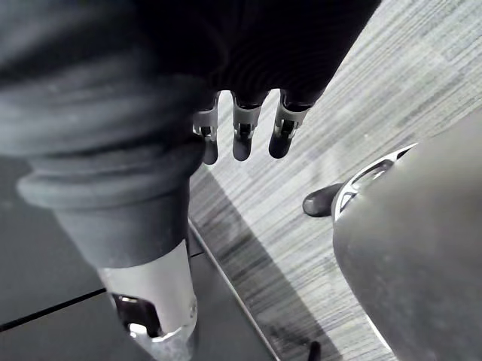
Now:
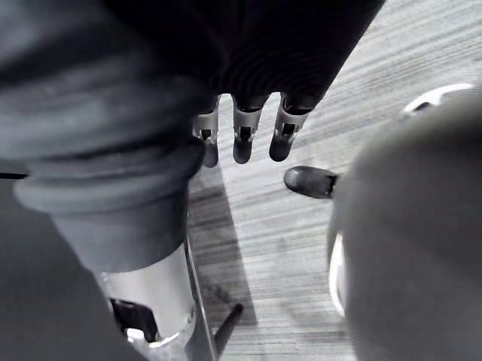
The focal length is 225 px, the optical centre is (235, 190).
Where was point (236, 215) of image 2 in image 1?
[272, 251]
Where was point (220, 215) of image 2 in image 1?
[257, 256]
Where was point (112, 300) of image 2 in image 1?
on the gripper
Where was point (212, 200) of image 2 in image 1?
[244, 245]
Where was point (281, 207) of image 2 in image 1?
[311, 228]
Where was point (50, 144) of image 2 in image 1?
on the gripper
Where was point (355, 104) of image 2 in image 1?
[334, 113]
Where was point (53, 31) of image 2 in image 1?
on the gripper
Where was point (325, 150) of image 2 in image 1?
[327, 161]
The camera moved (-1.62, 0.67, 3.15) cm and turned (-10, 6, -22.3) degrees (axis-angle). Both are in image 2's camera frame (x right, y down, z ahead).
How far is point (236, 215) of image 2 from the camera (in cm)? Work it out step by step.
Same point in image 1: (272, 251)
Lens distortion: small
With the camera's turn undone = (272, 251) rotated by (10, -6, 22.3) degrees = (230, 216)
Shift in x = 230 - 236 = -6 px, too small to triangulate
Depth ≈ 60.8 cm
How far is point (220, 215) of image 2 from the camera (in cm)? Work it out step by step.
Same point in image 1: (257, 256)
Lens distortion: small
With the camera's turn undone = (257, 256) rotated by (10, -6, 22.3) degrees = (215, 215)
Shift in x = 215 - 220 = -5 px, too small to triangulate
Depth ≈ 62.3 cm
